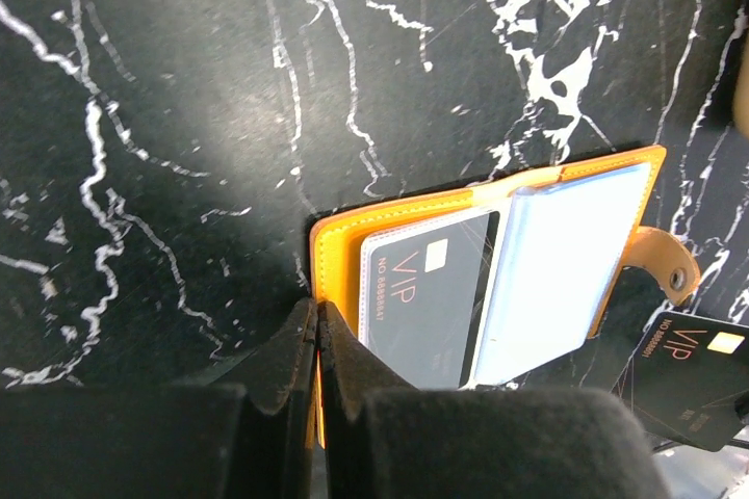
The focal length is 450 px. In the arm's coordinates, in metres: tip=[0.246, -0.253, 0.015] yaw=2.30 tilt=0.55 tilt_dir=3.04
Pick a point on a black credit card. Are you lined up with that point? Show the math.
Black credit card: pixel (700, 364)
Spot straight below the gripper: (314, 304)
Offset right in the picture ≈ 0.156 m
Offset up in the picture ≈ -0.044 m
Picture right, in the arm's axes = (cos(yaw), sin(yaw)) = (cos(2.30), sin(2.30)) = (-0.666, 0.746)
Picture up, in the arm's axes = (-sin(yaw), cos(yaw)) = (-0.746, -0.666)
Move = offset right × picture right + offset up × picture up = 0.156 × (-0.666, 0.746) + (-0.044) × (-0.746, -0.666) = (-0.071, 0.146) m
New position = tip + move = (0.246, -0.253) + (-0.071, 0.146) = (0.175, -0.107) m
Length of the move = √((-0.071)² + 0.146²) = 0.162 m
Lined up (within 0.02 m)? 0.162 ≥ 0.02, so no
